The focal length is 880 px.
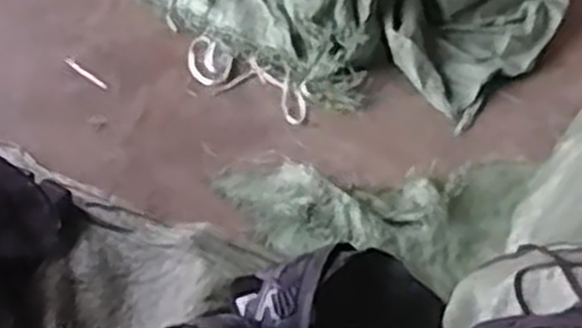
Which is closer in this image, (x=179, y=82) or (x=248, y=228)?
(x=248, y=228)

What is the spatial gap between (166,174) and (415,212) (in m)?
0.370

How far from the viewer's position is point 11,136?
4.428ft

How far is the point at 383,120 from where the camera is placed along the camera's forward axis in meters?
1.478

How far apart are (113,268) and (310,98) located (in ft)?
1.626

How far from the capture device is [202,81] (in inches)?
59.64

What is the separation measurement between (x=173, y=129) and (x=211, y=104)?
97mm

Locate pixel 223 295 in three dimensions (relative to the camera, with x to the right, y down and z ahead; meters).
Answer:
(-0.088, 0.170, 1.125)

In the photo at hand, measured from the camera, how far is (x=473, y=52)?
5.306 feet

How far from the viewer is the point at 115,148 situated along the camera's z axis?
4.438ft

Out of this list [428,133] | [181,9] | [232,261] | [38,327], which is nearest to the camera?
[38,327]

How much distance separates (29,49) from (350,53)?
562mm

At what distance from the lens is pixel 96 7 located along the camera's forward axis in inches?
64.78

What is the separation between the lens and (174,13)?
163.1 cm

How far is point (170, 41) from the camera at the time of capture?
1607mm

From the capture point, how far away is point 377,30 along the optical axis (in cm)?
154.6

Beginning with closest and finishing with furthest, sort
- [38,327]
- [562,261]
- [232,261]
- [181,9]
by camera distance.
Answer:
[562,261] → [38,327] → [232,261] → [181,9]

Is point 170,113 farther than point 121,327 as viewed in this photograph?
Yes

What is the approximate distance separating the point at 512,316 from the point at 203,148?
647 mm

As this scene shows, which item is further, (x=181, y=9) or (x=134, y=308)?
(x=181, y=9)

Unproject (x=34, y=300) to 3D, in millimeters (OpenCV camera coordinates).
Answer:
(-318, 170, 1052)

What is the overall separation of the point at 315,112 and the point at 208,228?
0.357 meters

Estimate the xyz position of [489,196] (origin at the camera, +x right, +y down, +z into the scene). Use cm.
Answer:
(29.1, 5.0, 136.0)
